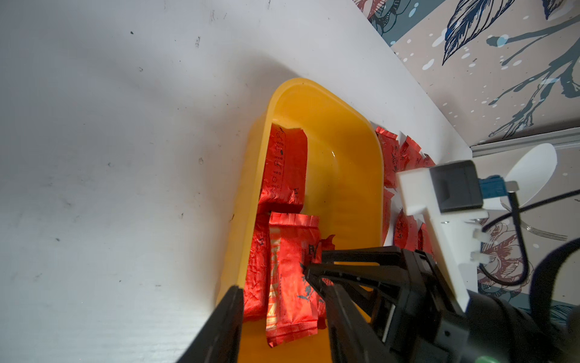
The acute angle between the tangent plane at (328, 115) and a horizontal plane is 81°.
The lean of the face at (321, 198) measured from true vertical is 89°.
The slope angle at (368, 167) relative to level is 85°.
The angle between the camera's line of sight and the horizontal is 54°.
